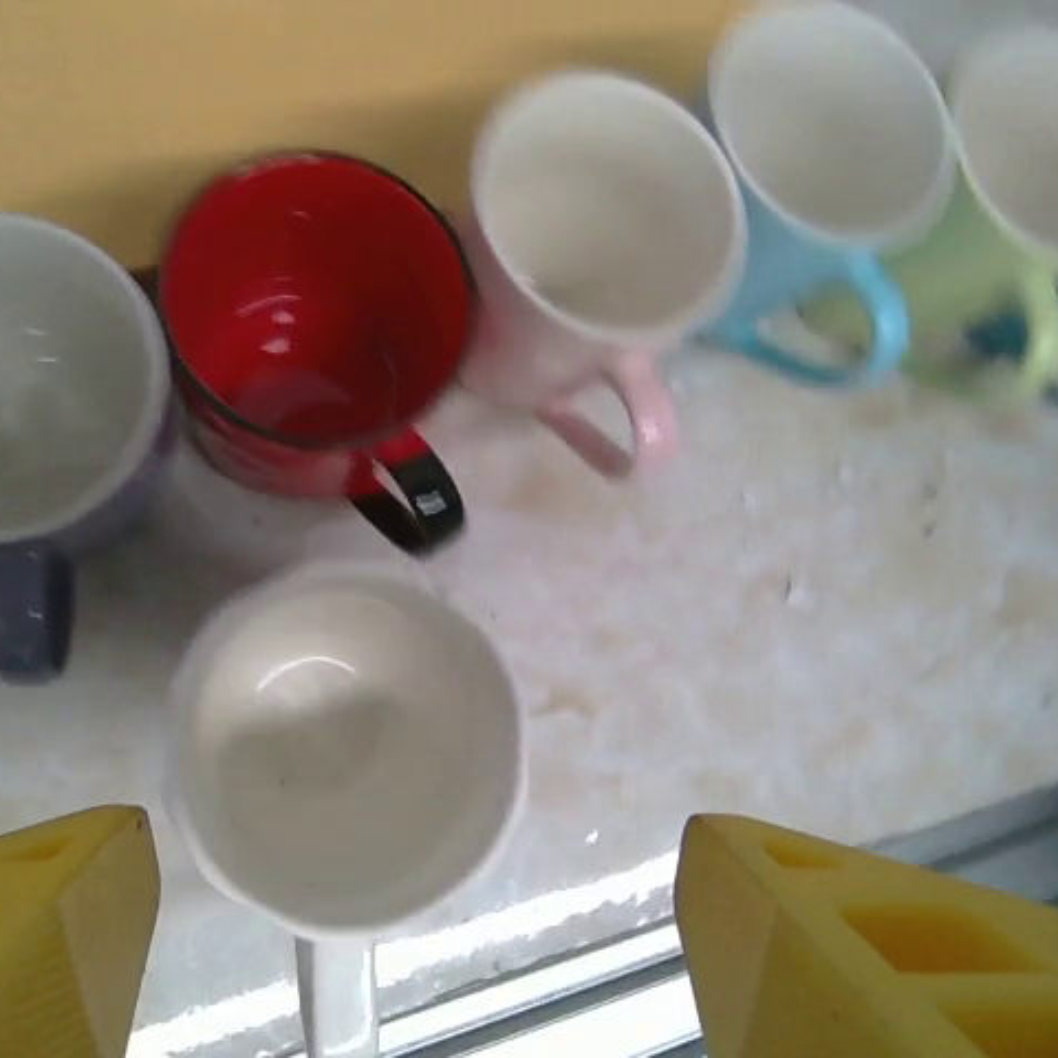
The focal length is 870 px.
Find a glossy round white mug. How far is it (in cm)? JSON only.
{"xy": [344, 752], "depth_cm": 23.1}
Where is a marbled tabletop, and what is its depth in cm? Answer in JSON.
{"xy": [825, 640], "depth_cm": 34.6}
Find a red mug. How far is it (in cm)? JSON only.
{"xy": [311, 309], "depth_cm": 29.9}
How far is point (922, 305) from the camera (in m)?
0.315
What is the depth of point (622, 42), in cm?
37.1
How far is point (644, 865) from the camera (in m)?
0.317
